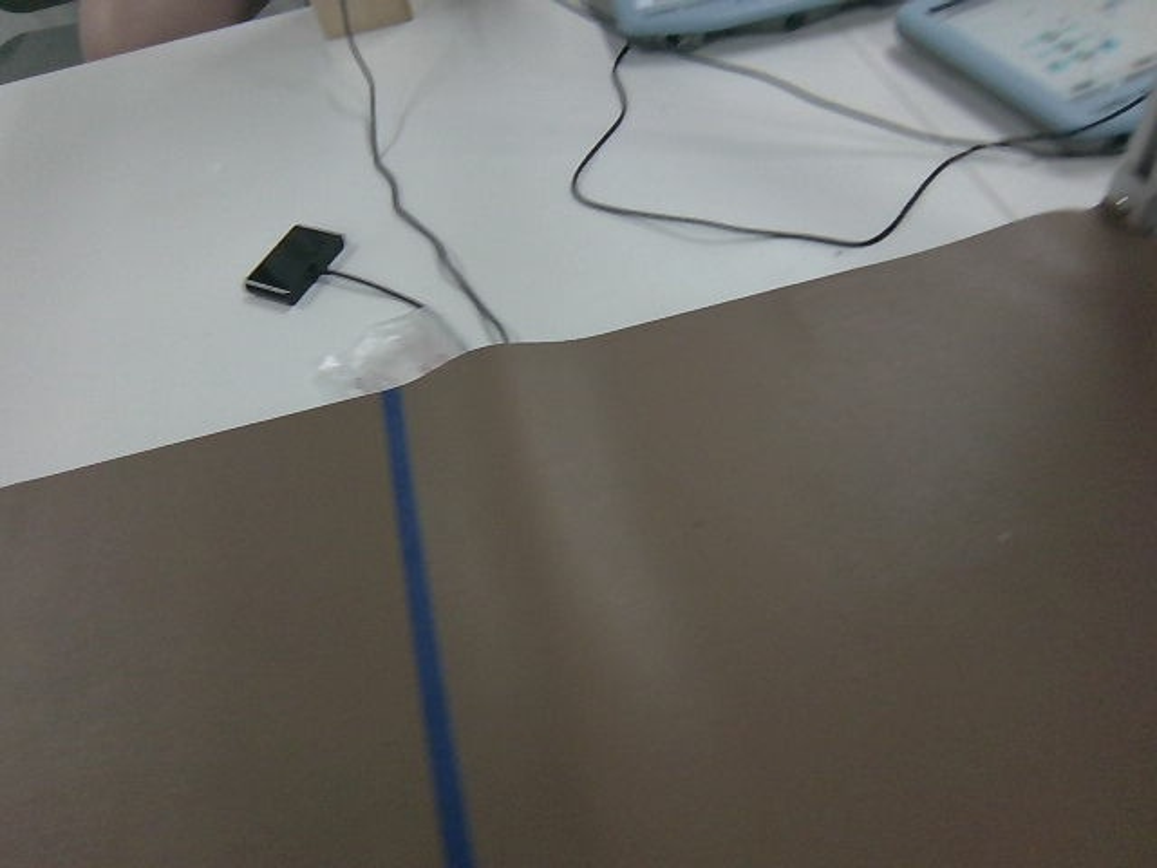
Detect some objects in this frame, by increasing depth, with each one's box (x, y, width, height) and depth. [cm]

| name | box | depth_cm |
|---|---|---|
| brown mat | [0, 213, 1157, 655] | 33.2 |
| clear plastic bag | [318, 307, 148, 87] | 51.6 |
| light blue electronic device | [897, 0, 260, 139] | 58.4 |
| small black box | [244, 224, 99, 82] | 58.5 |
| gray cable | [667, 52, 316, 96] | 62.7 |

